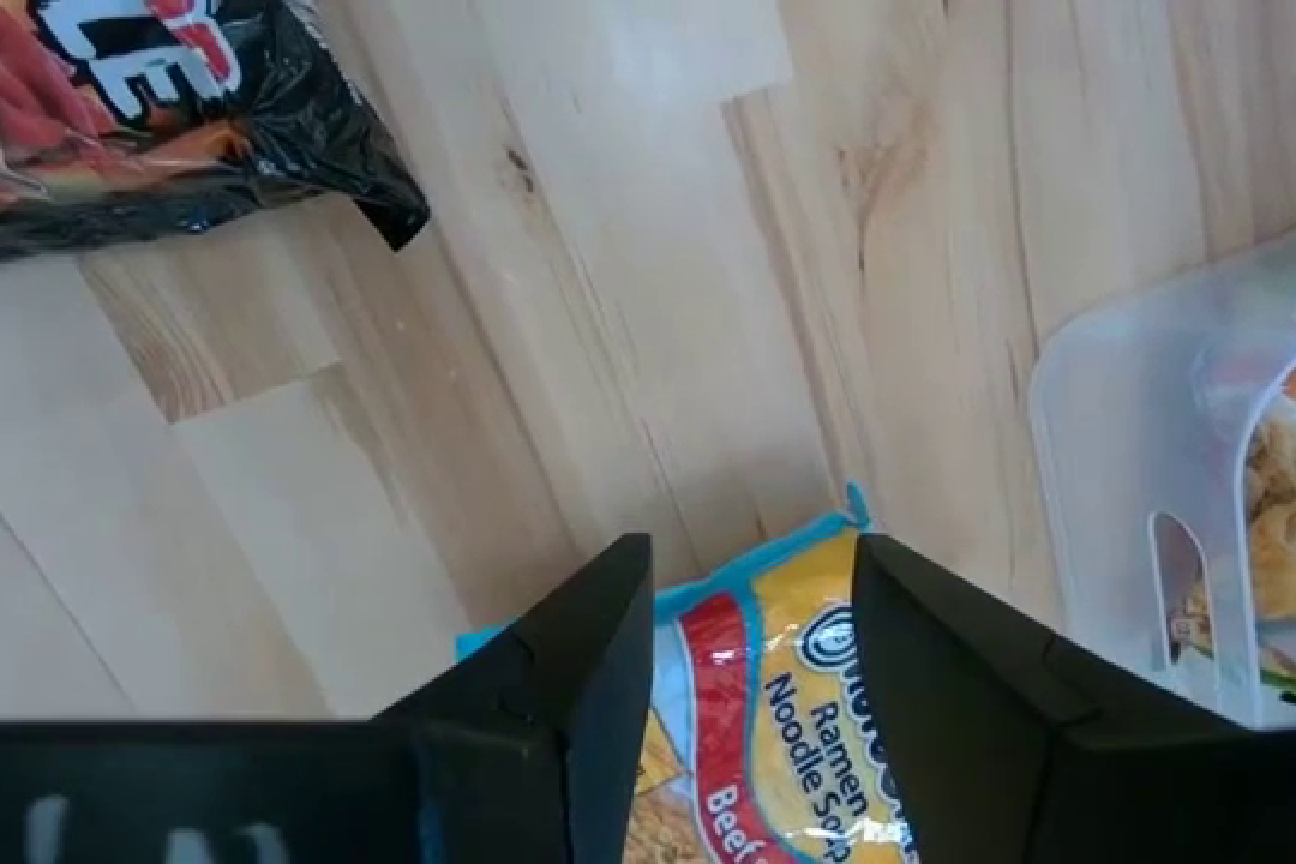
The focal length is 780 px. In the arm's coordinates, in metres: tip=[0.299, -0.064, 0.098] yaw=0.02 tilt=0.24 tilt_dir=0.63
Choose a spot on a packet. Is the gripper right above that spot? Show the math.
Packet: pixel (123, 118)
Spot straight below the gripper: (646, 421)
Error right in the picture ≈ -0.099 m
Error up in the picture ≈ 0.067 m
Picture right, in the arm's axes = (cos(yaw), sin(yaw)) = (cos(0.02), sin(0.02)) = (1.000, 0.020)
Picture up, in the arm's axes = (-sin(yaw), cos(yaw)) = (-0.020, 1.000)
Move = error right · picture right + error up · picture up = -0.099 · (1.000, 0.020) + 0.067 · (-0.020, 1.000) = (-0.100, 0.065) m
New position = tip + move = (0.299, -0.064) + (-0.100, 0.065) = (0.199, 0.001) m
Length of the move = √((-0.100)² + 0.065²) = 0.119 m
Lined up (within 0.02 m)? 0.119 ≥ 0.02, so no
